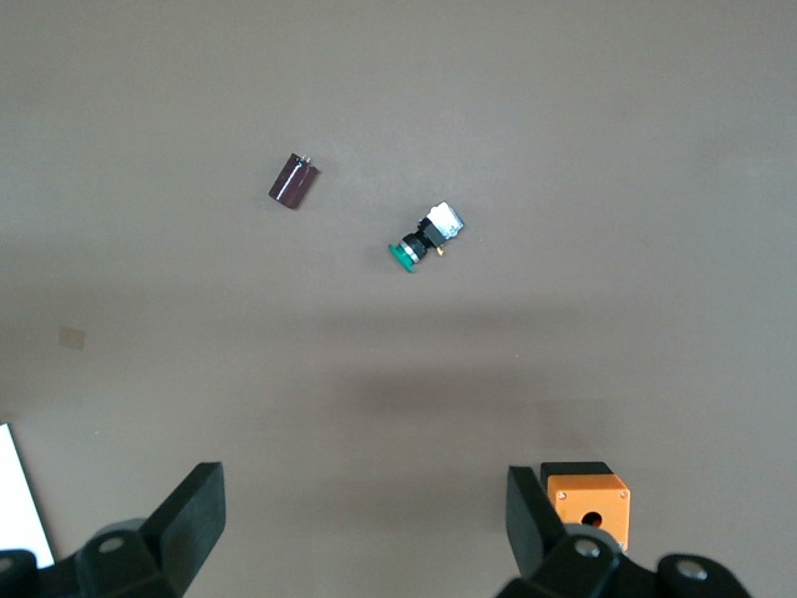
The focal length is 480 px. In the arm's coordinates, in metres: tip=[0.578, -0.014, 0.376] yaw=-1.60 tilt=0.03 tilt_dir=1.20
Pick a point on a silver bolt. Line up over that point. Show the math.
Silver bolt: at (688, 567)
Where the gripper would land: (399, 318)
Gap right in the picture ~ 0.070 m
Gap up in the picture ~ 0.013 m (as if seen from straight overhead; perspective puts the point's pixel below the landing spot)
Picture right, in the arm's axes = (cos(yaw), sin(yaw)) = (cos(-1.60), sin(-1.60)) = (-0.029, -1.000)
Picture up, in the arm's axes = (-sin(yaw), cos(yaw)) = (1.000, -0.029)
Move = gap right * picture right + gap up * picture up = 0.070 * (-0.029, -1.000) + 0.013 * (1.000, -0.029) = (0.011, -0.070) m
New position = tip + move = (0.578, -0.014) + (0.011, -0.070) = (0.589, -0.084) m
Distance to move = sqrt(0.011**2 + (-0.070)**2) = 0.071 m
Lined up before the move (within 0.02 m)? 0.071 >= 0.02, so no
